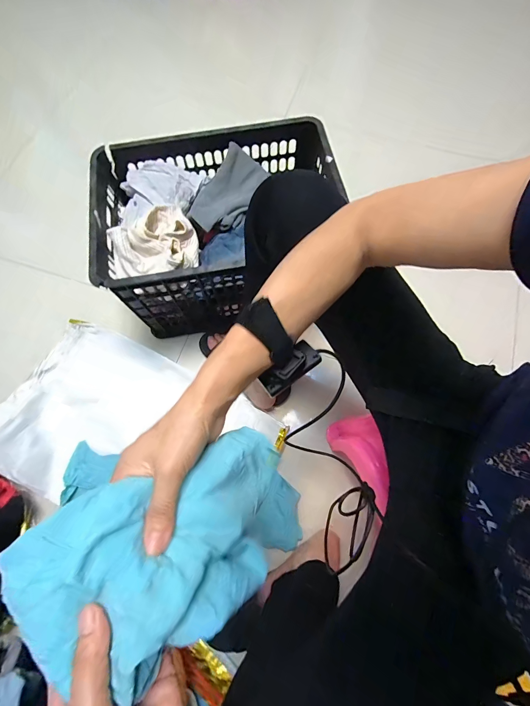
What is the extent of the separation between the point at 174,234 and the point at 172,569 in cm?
54.6

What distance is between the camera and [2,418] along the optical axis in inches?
25.45

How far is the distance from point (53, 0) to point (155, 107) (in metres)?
0.56

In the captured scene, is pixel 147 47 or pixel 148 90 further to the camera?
pixel 148 90

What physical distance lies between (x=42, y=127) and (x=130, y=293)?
7.208ft

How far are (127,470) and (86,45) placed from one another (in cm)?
235.3

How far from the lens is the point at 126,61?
1.65m

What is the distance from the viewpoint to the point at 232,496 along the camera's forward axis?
10.47 inches

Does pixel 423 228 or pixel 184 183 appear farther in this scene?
pixel 184 183

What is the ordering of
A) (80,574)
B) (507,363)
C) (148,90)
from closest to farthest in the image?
(80,574), (507,363), (148,90)

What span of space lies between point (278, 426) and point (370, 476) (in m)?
0.22

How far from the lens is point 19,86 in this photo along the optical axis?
1.74m

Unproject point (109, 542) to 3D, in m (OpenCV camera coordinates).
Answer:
(-0.108, 0.132, 0.210)

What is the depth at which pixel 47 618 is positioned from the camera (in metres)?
0.19

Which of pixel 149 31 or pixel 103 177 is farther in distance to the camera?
pixel 149 31

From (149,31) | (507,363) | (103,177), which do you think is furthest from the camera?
(149,31)

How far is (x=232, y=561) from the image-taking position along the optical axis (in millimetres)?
250

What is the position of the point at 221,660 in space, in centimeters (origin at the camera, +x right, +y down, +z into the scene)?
(-8.0, 56.4, 55.4)

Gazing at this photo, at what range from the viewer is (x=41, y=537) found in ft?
0.67

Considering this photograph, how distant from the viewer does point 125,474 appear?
0.24 metres

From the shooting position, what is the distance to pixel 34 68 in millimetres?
1675

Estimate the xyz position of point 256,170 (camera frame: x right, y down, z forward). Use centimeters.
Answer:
(-1.9, -41.2, 68.1)

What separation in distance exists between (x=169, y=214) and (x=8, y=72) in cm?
208.4
